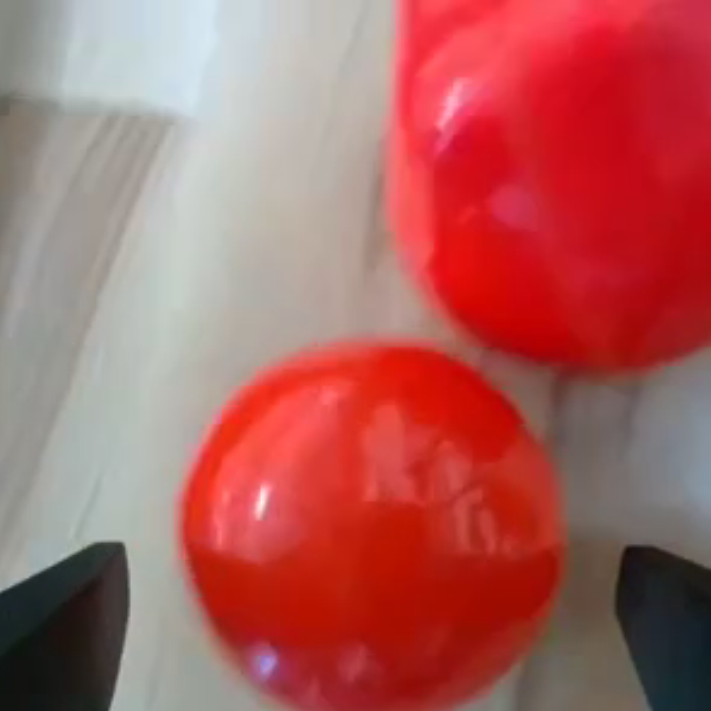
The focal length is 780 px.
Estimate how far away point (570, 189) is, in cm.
8.3
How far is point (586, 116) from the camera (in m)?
0.081
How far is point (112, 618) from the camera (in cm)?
9.9
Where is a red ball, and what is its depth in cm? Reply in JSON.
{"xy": [372, 529], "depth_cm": 9.7}
